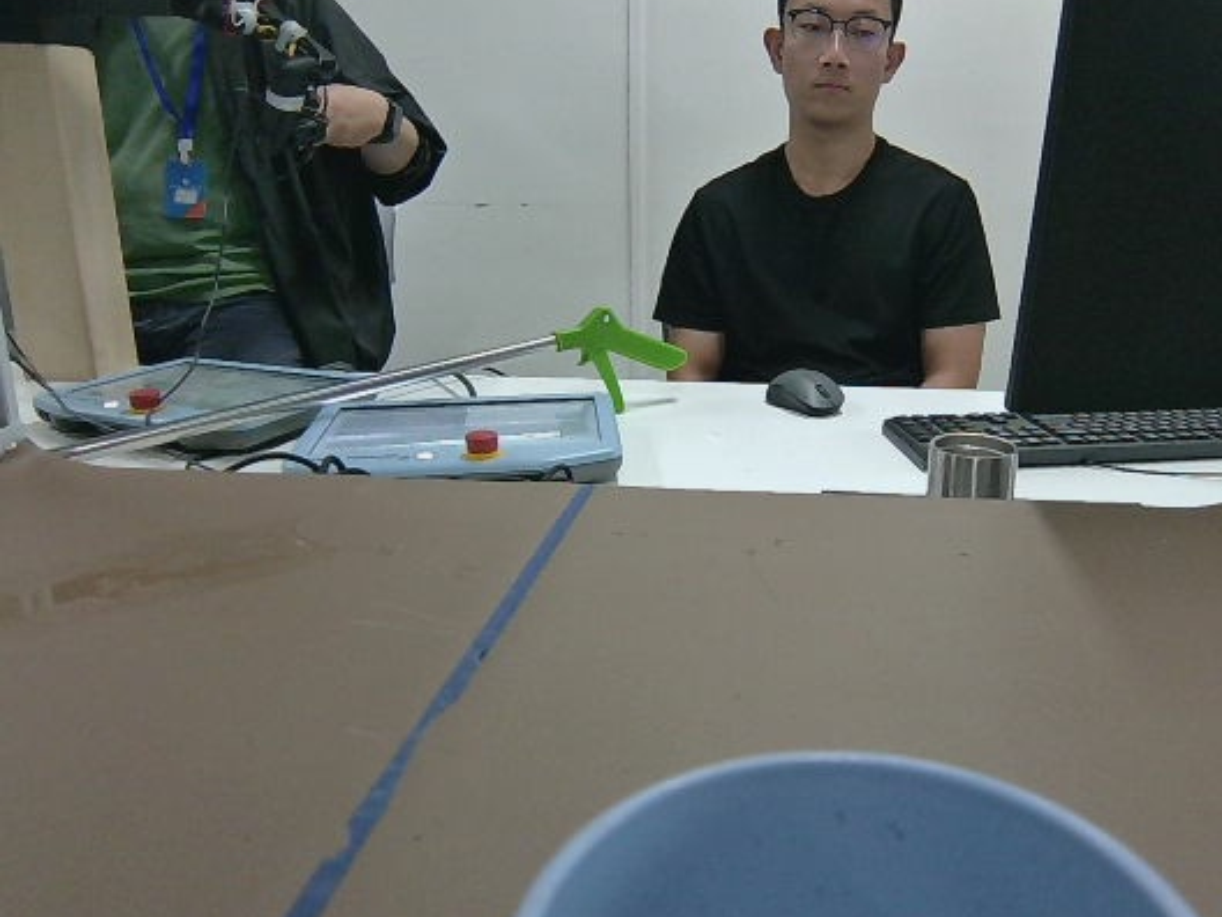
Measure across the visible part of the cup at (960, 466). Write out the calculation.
Physical size: about 5.6 cm
Opposite edges: (929, 466), (1017, 466)
Size in pixels = 1017 - 929 = 88 px
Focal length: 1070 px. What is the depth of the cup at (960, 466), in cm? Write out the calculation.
Depth = focal length * physical size / size in pixels = 1070 * 5.6 / 88 = 68.1 cm
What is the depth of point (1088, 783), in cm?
37.8
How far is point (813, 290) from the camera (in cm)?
154.0
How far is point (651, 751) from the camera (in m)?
0.392
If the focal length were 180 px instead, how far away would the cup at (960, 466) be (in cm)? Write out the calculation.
Depth = focal length * physical size / size in pixels = 180 * 5.6 / 88 = 11.5 cm
